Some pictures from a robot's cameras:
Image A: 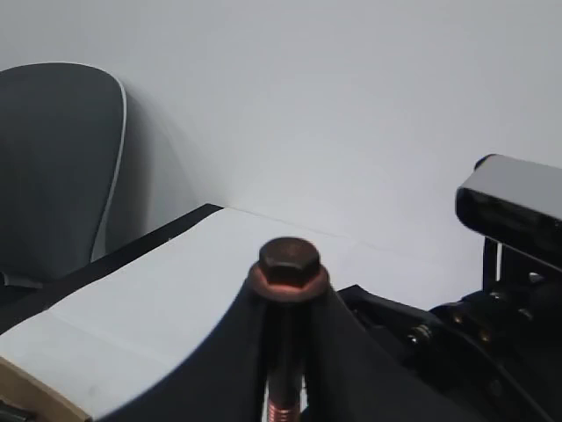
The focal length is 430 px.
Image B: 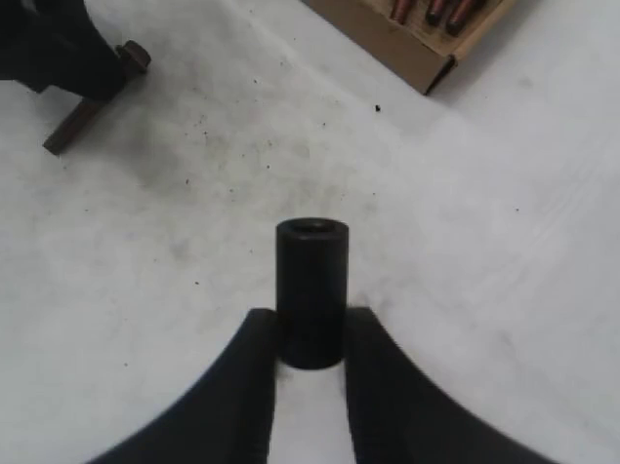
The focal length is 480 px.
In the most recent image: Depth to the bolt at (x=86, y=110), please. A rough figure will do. About 10 inches.
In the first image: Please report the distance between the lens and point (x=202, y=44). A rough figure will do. About 30 inches.
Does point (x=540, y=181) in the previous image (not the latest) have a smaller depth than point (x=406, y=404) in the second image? No.
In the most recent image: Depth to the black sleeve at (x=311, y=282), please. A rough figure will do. About 4 inches.
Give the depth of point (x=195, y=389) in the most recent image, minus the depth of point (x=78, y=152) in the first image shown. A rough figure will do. -31 inches.
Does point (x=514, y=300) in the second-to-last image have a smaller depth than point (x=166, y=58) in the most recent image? Yes.
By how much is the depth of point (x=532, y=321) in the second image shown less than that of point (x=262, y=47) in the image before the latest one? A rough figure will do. 18 inches.
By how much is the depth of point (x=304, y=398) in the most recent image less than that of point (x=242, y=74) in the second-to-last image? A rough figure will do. 20 inches.
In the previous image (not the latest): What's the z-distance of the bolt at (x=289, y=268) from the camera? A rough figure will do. About 4 inches.
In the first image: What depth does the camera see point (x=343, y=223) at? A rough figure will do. About 29 inches.
